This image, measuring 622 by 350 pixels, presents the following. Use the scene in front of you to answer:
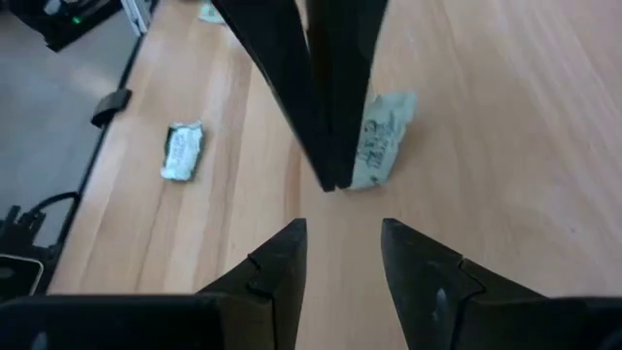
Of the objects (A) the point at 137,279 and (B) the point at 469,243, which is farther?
(A) the point at 137,279

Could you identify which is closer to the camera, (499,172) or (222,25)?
(499,172)

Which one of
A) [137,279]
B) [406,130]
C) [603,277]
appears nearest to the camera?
[603,277]

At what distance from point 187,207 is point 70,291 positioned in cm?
11.9

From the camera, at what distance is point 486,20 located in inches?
6.61

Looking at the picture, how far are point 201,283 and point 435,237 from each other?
0.430ft

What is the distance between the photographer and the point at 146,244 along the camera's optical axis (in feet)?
0.716

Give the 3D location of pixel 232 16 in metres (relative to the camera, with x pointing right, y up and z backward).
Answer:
(-0.018, 0.036, -0.070)

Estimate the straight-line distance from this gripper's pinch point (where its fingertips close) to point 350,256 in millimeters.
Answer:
43

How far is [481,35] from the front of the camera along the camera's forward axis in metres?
0.165

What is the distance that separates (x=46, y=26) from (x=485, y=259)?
0.701 meters

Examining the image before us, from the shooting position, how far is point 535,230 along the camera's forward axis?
0.118 meters

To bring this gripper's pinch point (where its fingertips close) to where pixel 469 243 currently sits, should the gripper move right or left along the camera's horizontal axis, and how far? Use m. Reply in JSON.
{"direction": "right", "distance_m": 0.053}

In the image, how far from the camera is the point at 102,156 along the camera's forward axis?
30.7cm

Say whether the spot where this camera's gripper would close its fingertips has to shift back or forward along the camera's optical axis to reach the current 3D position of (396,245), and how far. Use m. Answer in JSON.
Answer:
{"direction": "back", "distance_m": 0.019}

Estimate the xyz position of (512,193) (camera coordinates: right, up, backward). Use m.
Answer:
(0.081, -0.007, -0.127)

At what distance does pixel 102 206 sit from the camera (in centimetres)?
26.6

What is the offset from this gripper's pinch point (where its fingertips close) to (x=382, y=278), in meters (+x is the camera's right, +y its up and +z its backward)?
(0.020, -0.026, -0.028)

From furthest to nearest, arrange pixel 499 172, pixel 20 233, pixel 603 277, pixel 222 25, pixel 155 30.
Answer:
pixel 155 30 > pixel 222 25 > pixel 20 233 > pixel 499 172 > pixel 603 277

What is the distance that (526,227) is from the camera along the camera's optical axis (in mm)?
120

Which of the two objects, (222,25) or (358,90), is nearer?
(358,90)

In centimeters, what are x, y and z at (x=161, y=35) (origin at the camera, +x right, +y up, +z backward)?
(-17.7, 16.5, -36.7)

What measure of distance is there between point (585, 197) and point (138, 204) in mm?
269

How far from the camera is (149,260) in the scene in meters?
0.210

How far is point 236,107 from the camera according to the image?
9.33 inches

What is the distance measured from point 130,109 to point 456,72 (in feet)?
1.004

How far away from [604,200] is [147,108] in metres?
0.336
